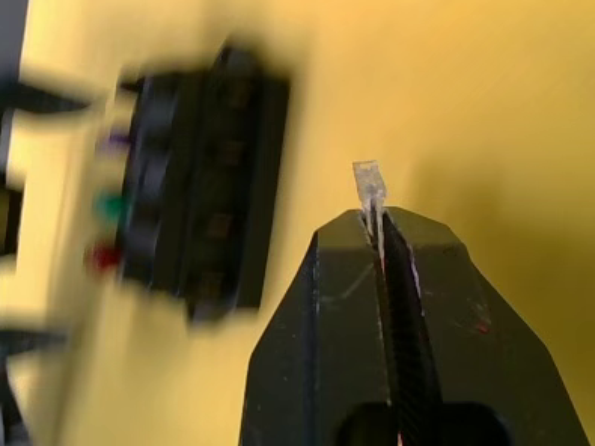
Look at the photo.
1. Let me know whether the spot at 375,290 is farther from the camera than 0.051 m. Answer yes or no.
yes
